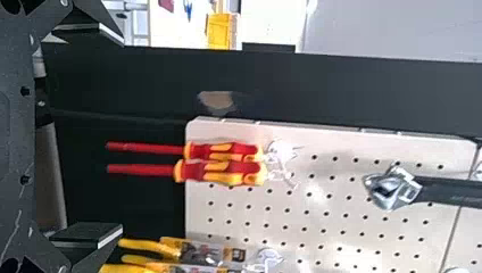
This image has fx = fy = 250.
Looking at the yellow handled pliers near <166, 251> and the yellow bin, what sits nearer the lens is the yellow handled pliers.
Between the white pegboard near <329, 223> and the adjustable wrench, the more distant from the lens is the white pegboard.
